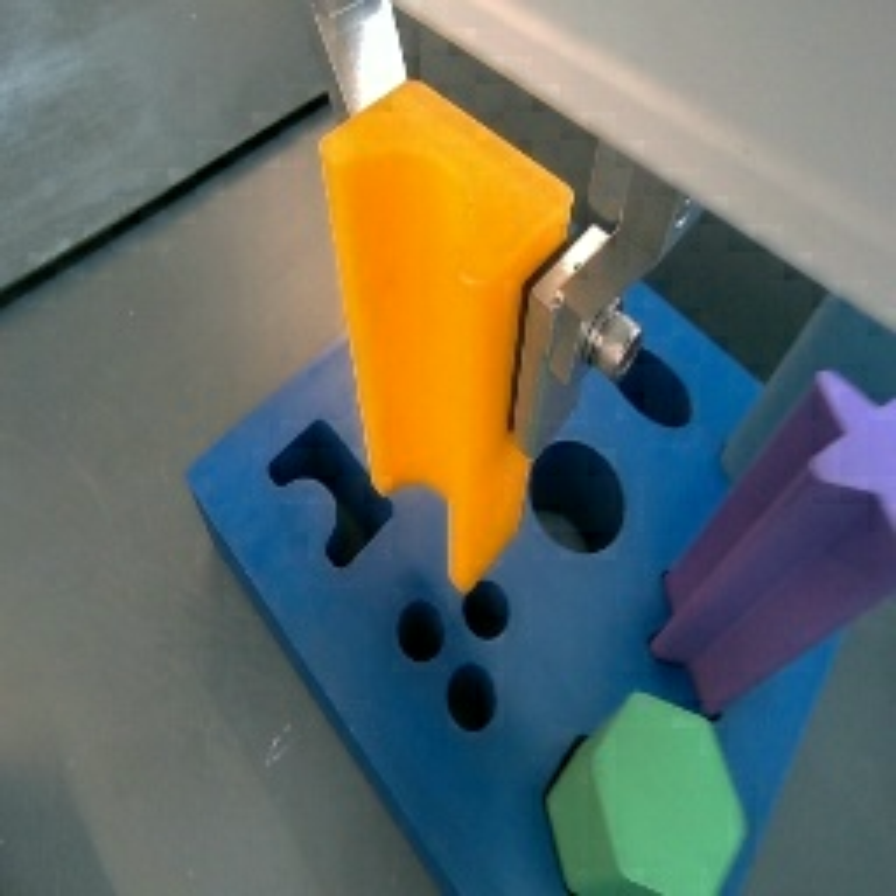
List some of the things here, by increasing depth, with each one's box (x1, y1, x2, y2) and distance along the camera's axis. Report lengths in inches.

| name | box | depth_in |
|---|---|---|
| green hexagonal block | [546, 693, 746, 896] | 5.6 |
| purple star-shaped block | [651, 371, 896, 714] | 5.7 |
| blue board with holes | [189, 287, 833, 896] | 8.8 |

